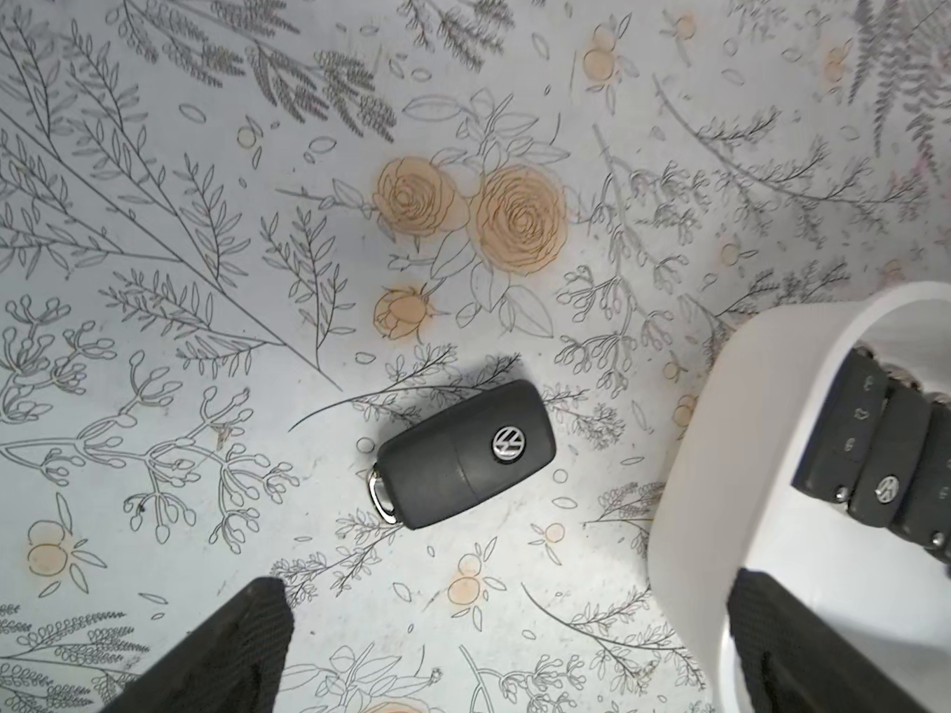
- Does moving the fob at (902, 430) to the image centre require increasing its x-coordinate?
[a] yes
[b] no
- [b]
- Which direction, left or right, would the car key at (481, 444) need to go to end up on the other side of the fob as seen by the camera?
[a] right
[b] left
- [a]
